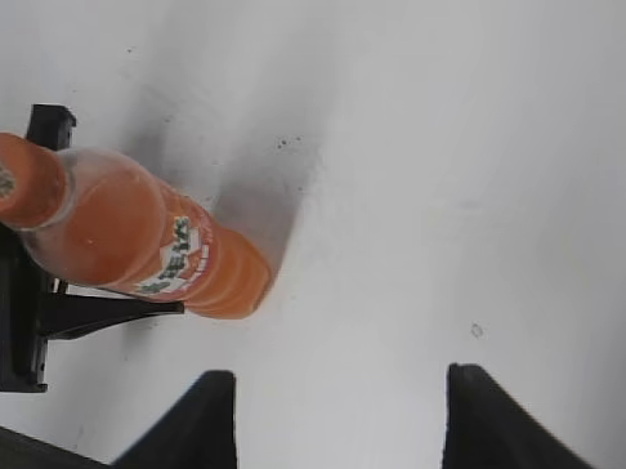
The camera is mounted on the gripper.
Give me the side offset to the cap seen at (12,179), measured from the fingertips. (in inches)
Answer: 4.4in left
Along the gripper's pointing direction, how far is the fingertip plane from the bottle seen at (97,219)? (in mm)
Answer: 144mm
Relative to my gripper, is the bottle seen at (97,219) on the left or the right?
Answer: left
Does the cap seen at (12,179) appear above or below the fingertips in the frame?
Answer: above
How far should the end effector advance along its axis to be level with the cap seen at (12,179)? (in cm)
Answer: 11.8cm
